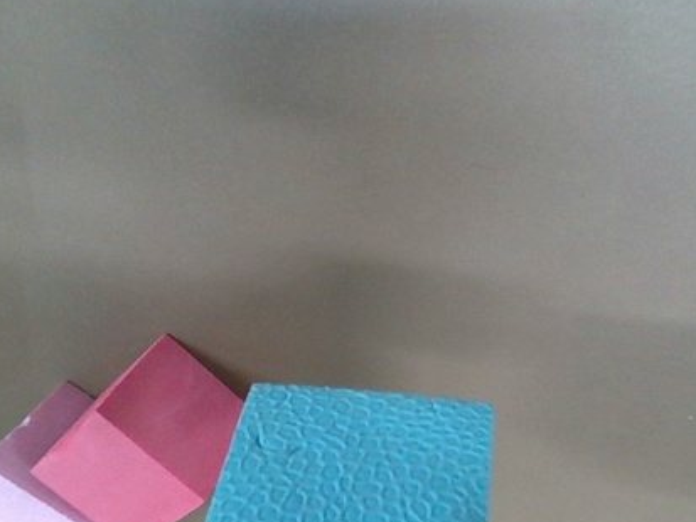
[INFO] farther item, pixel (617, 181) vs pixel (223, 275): Pixel (223, 275).
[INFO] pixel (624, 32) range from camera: 21 cm.
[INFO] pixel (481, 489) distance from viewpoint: 13 cm.
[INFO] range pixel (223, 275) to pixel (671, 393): 19 cm.
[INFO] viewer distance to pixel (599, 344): 25 cm.
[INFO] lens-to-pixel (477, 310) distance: 26 cm.
